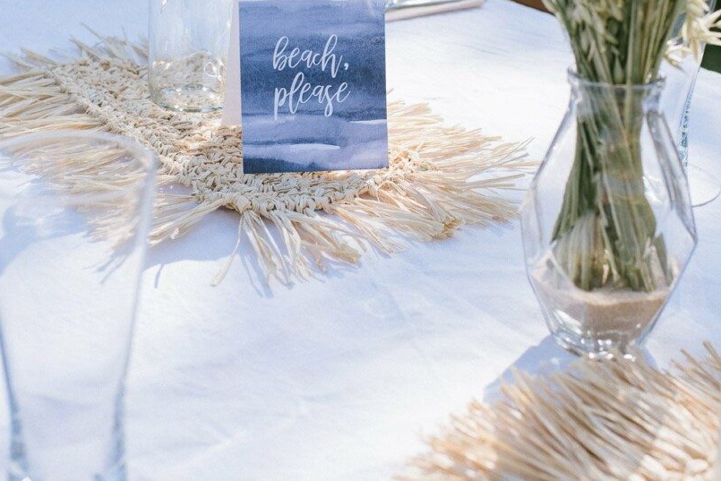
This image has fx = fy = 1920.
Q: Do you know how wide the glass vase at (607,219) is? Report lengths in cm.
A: 9.0 cm wide.
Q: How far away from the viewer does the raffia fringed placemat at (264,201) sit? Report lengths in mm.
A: I'd say 1172 mm.
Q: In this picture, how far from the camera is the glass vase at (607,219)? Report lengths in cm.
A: 98.8 cm or so.
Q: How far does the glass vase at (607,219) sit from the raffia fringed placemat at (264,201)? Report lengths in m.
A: Close to 0.259 m.
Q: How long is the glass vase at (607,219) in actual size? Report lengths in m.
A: About 0.139 m, I think.
